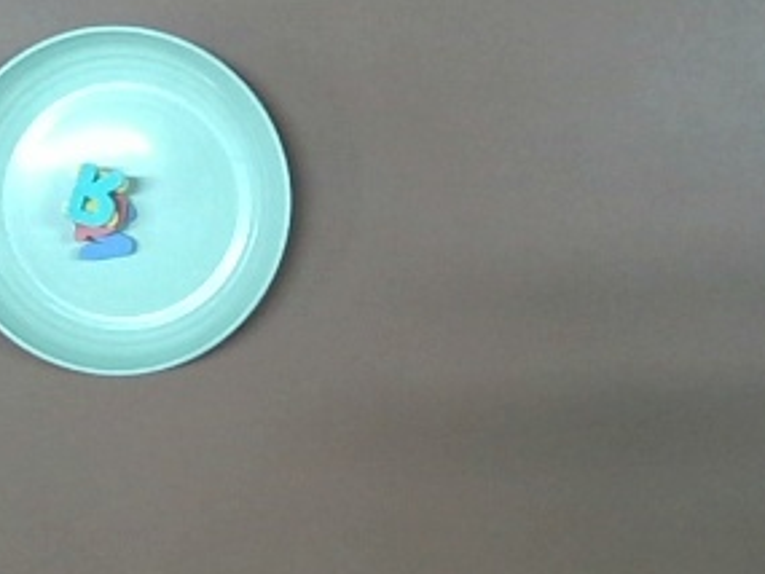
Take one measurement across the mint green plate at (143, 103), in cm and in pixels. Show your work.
Actual size ~ 19.9 cm
Edges: (116, 28), (116, 374)
Size in pixels = 374 - 28 = 346 px
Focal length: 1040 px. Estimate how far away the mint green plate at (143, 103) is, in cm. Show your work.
Distance = focal length * actual size / size in pixels = 1040 * 19.9 / 346 = 59.8 cm
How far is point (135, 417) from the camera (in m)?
0.628
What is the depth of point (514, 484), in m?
0.629
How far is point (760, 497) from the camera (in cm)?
62.8
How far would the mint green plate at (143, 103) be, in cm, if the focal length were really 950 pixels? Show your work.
Distance = focal length * actual size / size in pixels = 950 * 19.9 / 346 = 54.6 cm
